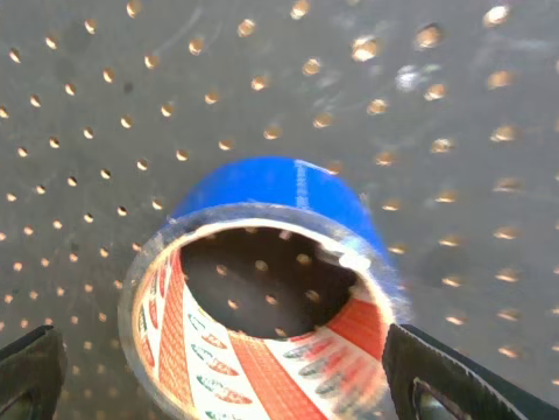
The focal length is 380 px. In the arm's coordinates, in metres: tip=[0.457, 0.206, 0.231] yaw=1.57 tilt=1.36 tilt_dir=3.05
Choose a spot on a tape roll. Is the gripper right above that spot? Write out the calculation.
Tape roll: at (275, 200)
Where the gripper would land: (170, 397)
Gap right in the image ≈ 0.003 m
Gap up in the image ≈ 0.026 m
Image right, in the arm's axes = (cos(yaw), sin(yaw)) = (cos(1.57), sin(1.57)) = (0.001, 1.000)
Image up, in the arm's axes = (-sin(yaw), cos(yaw)) = (-1.000, 0.001)
Move = gap right * image right + gap up * image up = 0.003 * (0.001, 1.000) + 0.026 * (-1.000, 0.001) = (-0.026, 0.003) m
Target = tip + move = (0.457, 0.206) + (-0.026, 0.003) = (0.431, 0.209) m
Distance to move = sqrt((-0.026)^2 + 0.003^2) = 0.026 m
Lined up (within 0.02 m)? 0.026 >= 0.02, so no
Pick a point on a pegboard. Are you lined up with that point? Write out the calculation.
Pegboard: at (29, 117)
Where the gripper would land: (170, 397)
Gap right in the image ≈ -0.082 m
Gap up in the image ≈ 0.092 m
Image right, in the arm's axes = (cos(yaw), sin(yaw)) = (cos(1.57), sin(1.57)) = (0.001, 1.000)
Image up, in the arm's axes = (-sin(yaw), cos(yaw)) = (-1.000, 0.001)
Move = gap right * image right + gap up * image up = -0.082 * (0.001, 1.000) + 0.092 * (-1.000, 0.001) = (-0.092, -0.082) m
Target = tip + move = (0.457, 0.206) + (-0.092, -0.082) = (0.365, 0.124) m
Distance to move = sqrt((-0.092)^2 + (-0.082)^2) = 0.123 m
Lined up (within 0.02 m)? 0.123 >= 0.02, so no
